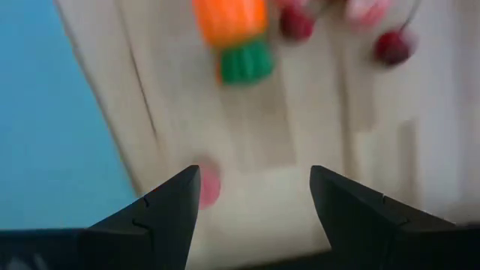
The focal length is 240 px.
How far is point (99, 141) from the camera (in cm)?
17.8
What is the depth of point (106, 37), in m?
0.15
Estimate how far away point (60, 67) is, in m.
0.16
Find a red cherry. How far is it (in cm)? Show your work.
Position in the image: (297, 23)
Edge pixels: (279, 20), (312, 26)
Span in pixels = √((312 − 279)² + (26 − 20)²) = 34 px
Actual span ≈ 2.0 cm
Distance = focal length × actual span ÷ span in pixels = 240 × 2.0 ÷ 34 = 14.1 cm
